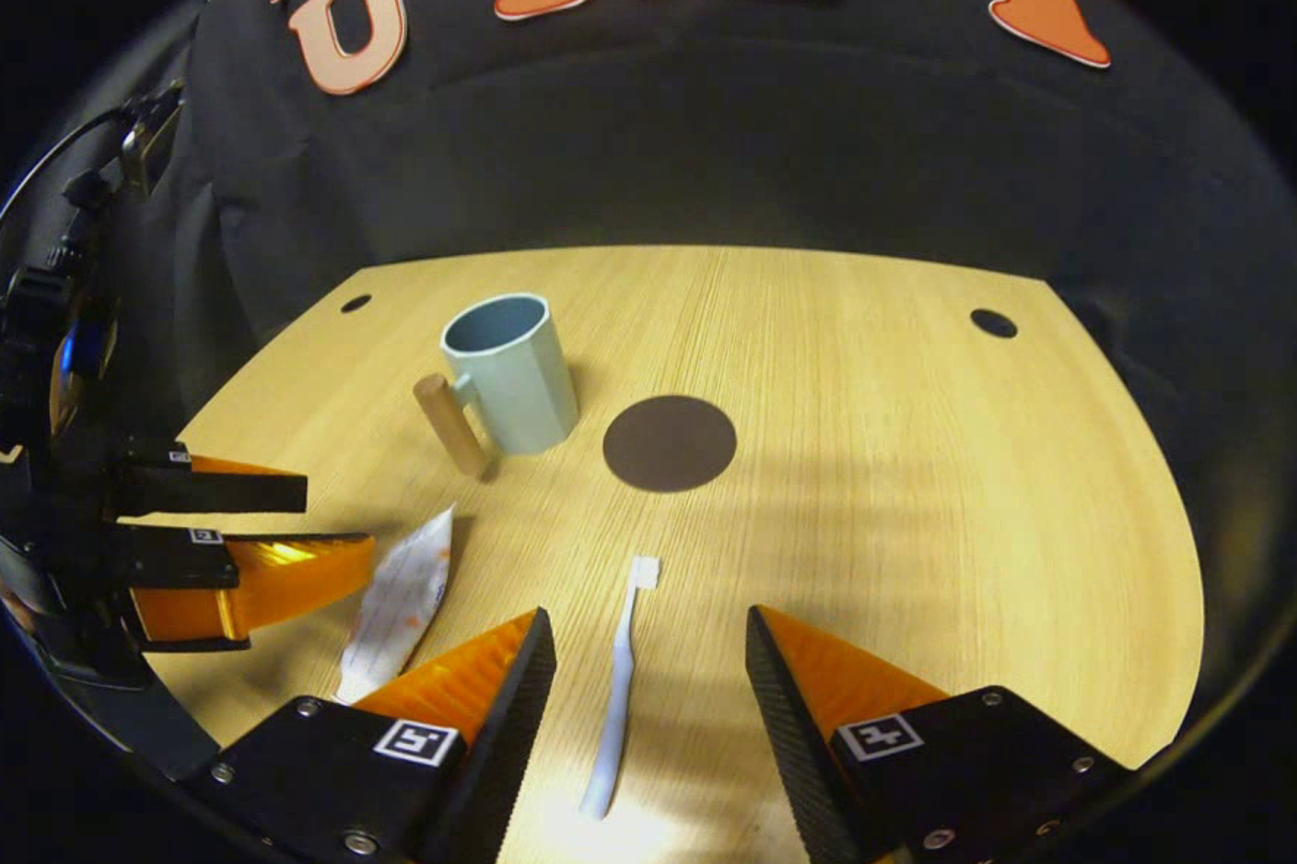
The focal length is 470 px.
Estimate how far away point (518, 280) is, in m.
0.55
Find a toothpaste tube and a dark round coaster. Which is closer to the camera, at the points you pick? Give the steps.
Toothpaste tube: at (397, 601), depth ≈ 23.4 cm
Dark round coaster: at (669, 442), depth ≈ 31.8 cm
Depths: 23.4 < 31.8
Answer: toothpaste tube
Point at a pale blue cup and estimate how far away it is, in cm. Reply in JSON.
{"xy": [510, 371], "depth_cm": 27.2}
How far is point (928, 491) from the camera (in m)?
0.26
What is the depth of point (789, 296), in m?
0.44
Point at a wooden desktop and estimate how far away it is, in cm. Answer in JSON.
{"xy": [961, 519], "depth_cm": 23.7}
